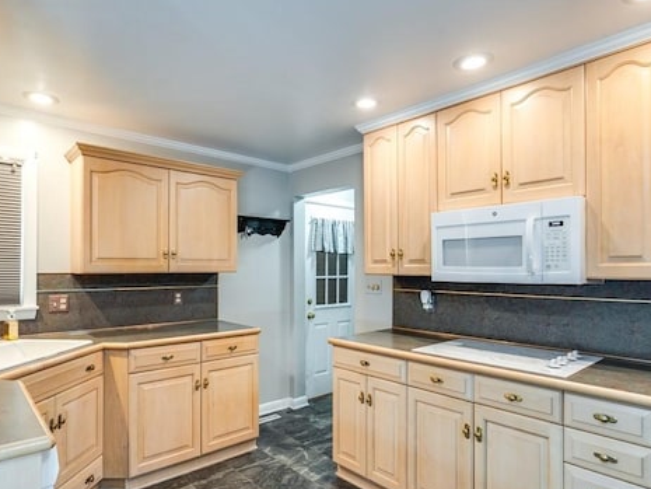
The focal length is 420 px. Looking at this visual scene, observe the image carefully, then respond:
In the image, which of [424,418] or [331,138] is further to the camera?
[331,138]

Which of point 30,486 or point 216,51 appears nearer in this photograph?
point 30,486

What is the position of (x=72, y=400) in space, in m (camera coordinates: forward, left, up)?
(2.28, 1.41, -0.87)

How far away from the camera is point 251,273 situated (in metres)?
3.96

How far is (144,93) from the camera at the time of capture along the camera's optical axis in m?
2.53

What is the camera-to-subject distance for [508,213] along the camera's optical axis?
2.23 metres

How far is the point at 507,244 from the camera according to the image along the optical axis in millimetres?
2234

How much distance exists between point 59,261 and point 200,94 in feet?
4.99

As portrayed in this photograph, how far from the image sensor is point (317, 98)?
2.63 m

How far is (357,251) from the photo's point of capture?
11.7ft

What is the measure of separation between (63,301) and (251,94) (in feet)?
6.23

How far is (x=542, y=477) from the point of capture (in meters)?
1.83

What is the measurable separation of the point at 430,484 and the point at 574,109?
2043mm

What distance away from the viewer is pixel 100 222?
9.18ft

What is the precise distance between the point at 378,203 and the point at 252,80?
116 cm

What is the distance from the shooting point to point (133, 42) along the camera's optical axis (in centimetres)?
197

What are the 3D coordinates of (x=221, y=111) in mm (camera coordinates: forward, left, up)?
(2825, 685, 873)

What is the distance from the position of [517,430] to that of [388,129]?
1.98 m

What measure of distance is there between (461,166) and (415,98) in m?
0.51

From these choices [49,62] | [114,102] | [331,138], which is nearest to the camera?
[49,62]

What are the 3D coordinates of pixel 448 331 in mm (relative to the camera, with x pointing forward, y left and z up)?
(2853, -832, -591)

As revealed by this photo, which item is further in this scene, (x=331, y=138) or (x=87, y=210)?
(x=331, y=138)

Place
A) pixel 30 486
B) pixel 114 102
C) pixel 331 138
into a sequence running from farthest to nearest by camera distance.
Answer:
1. pixel 331 138
2. pixel 114 102
3. pixel 30 486
